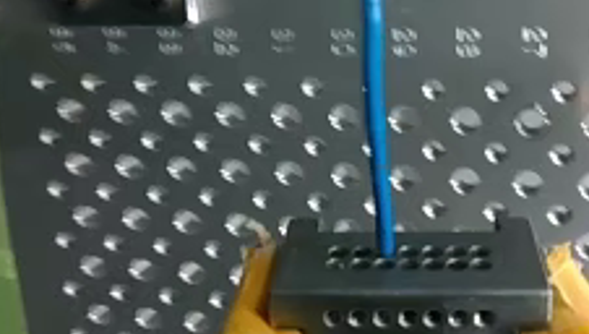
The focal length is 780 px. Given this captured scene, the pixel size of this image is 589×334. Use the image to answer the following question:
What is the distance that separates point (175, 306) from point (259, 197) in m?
0.057

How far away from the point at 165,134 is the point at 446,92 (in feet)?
0.329

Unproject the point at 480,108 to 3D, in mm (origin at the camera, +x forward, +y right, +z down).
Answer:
(238, 58, -18)

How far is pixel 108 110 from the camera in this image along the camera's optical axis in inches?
11.20

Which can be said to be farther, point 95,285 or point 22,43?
point 95,285

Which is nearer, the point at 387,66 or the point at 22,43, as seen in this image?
the point at 387,66

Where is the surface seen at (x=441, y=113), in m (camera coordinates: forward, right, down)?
(0.243, 0.046, -0.017)

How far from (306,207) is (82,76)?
0.296ft

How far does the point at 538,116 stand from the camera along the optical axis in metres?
0.233

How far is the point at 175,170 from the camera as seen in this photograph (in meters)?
0.283

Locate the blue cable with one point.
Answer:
(371,27)

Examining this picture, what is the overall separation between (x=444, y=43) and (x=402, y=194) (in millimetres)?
52

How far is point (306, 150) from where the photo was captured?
263mm

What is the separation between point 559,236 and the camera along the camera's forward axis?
0.241 metres

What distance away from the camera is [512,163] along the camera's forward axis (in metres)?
0.240

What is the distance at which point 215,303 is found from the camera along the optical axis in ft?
0.967

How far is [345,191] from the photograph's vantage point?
262mm

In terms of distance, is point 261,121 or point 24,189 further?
point 24,189
